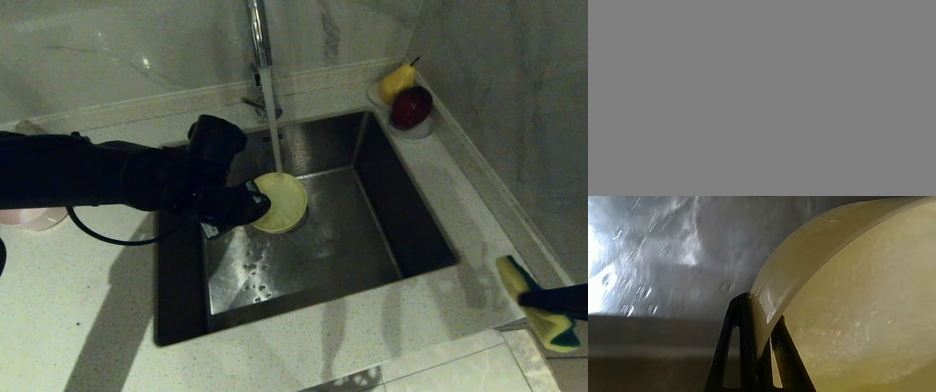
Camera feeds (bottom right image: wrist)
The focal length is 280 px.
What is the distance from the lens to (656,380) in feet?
0.95

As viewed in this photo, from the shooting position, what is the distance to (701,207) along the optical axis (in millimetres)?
297

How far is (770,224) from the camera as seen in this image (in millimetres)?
340

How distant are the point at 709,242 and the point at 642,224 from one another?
7.3 cm

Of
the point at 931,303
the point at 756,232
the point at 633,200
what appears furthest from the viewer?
the point at 756,232

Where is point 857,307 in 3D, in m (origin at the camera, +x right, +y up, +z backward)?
(0.054, -0.008, -0.170)

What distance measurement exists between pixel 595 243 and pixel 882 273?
0.25 m

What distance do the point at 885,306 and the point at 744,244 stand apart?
20.1 cm

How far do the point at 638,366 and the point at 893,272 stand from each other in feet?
0.87

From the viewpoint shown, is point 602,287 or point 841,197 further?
point 841,197

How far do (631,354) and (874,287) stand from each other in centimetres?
26.7

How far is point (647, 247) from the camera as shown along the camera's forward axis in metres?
0.29

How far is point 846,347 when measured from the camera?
173mm

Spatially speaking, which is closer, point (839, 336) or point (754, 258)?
point (839, 336)

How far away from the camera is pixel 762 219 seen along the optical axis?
0.33 meters

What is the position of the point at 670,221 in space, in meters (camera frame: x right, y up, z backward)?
(-0.095, 0.075, -0.289)

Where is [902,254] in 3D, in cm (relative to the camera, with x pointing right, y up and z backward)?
(6.9, 1.9, -15.4)

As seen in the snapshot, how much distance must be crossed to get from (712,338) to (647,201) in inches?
7.18

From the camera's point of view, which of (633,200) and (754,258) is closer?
(633,200)

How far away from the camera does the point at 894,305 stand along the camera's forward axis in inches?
6.61

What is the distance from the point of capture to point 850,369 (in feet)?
0.56

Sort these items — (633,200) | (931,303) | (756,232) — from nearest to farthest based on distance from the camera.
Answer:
(931,303) < (633,200) < (756,232)

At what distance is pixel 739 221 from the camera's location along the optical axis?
0.32 metres
